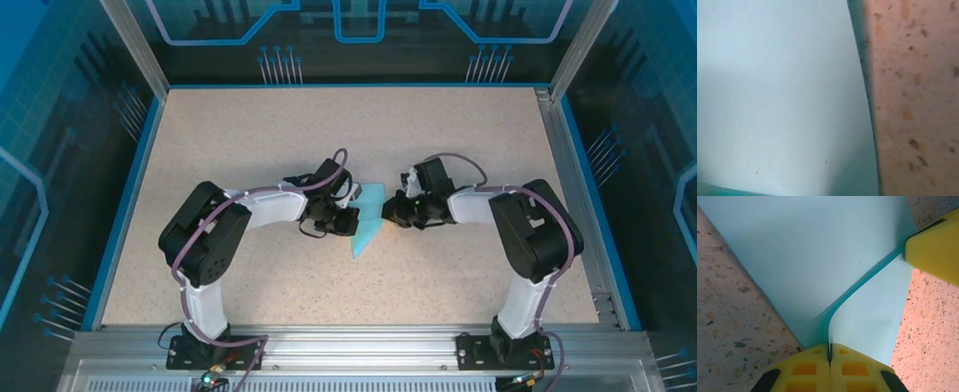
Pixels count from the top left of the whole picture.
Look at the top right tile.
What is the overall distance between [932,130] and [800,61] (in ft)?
0.121

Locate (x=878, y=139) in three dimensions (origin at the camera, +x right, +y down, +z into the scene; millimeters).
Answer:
(11, 10, 81)

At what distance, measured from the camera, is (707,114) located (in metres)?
0.126

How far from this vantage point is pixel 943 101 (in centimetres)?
6.9

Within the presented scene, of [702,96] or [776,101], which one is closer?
[776,101]

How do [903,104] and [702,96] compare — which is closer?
[903,104]

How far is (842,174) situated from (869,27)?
38 mm

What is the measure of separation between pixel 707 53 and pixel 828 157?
0.056 metres

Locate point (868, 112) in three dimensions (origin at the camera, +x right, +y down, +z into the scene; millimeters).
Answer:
(9, 3, 81)

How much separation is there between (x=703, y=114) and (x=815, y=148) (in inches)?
2.20

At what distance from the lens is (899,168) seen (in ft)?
0.259

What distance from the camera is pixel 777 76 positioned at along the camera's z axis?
0.096m

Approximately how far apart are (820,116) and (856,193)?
0.022 m

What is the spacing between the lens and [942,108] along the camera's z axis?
69mm

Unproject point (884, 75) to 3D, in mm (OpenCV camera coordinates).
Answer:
(12, -5, 76)

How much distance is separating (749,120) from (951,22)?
0.227 feet

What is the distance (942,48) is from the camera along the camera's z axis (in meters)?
0.067

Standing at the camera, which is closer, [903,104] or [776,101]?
[903,104]

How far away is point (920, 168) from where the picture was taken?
7.5 cm

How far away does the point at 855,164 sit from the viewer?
0.086 meters

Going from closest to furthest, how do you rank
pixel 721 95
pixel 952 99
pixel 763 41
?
pixel 952 99, pixel 763 41, pixel 721 95

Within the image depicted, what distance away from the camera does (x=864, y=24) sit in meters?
0.077

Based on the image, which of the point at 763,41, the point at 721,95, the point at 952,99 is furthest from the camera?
the point at 721,95
